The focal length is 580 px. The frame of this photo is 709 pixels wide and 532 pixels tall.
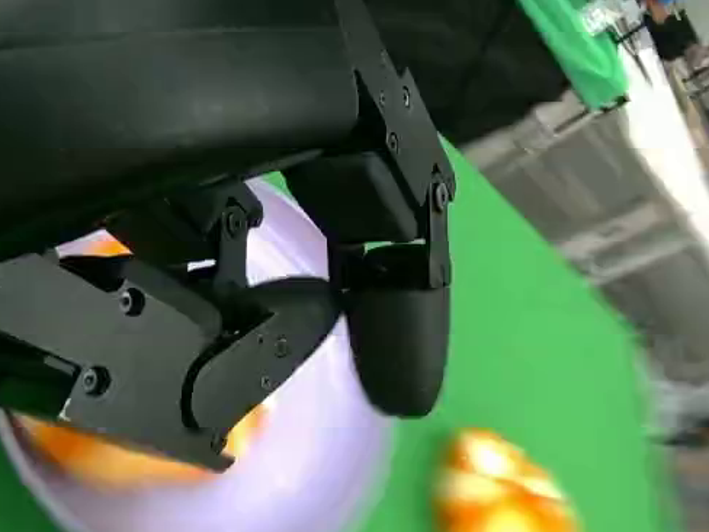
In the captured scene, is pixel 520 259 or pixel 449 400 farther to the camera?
pixel 520 259

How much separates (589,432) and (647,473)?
0.150 m

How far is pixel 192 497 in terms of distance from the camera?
9.56 inches

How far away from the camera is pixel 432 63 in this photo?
38.15 inches

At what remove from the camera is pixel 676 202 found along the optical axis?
1243 mm

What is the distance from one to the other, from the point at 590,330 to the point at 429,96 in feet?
1.720

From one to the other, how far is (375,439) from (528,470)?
150mm

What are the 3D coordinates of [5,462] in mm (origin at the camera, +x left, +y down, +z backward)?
(125, 71, -203)

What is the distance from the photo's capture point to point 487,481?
1.143 feet

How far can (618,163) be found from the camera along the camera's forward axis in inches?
45.93

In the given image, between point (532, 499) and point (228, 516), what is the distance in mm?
211

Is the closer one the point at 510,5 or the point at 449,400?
the point at 449,400

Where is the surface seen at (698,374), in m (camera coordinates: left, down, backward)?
(-1.349, 0.427, -2.181)

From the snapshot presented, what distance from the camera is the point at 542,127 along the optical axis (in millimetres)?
1040

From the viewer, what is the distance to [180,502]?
0.776 ft

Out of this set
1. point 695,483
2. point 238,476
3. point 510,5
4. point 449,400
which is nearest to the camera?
point 238,476

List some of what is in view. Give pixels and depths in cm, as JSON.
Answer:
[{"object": "plate", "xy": [291, 508], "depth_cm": 27.2}]

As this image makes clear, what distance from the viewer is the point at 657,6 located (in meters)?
0.949
